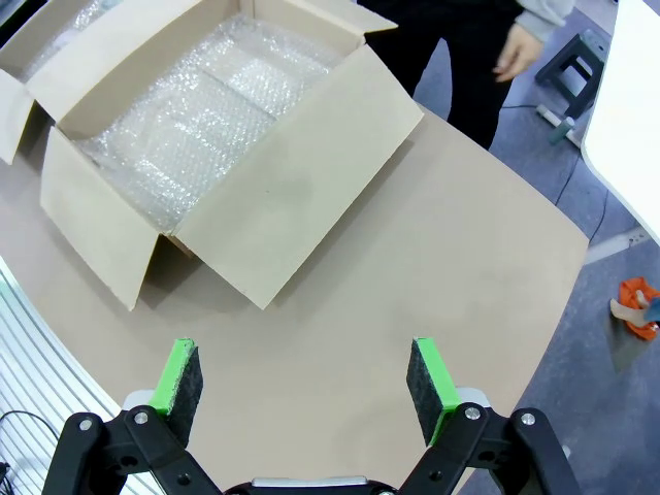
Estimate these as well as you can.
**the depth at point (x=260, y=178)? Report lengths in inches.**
15.6 inches.

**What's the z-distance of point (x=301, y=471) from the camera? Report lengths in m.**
0.393 meters.

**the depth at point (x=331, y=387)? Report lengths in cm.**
42.1 centimeters.

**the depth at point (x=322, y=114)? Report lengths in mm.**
421 millimeters.

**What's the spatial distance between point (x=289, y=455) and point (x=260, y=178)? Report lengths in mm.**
322 millimeters.

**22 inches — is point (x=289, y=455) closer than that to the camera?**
Yes.

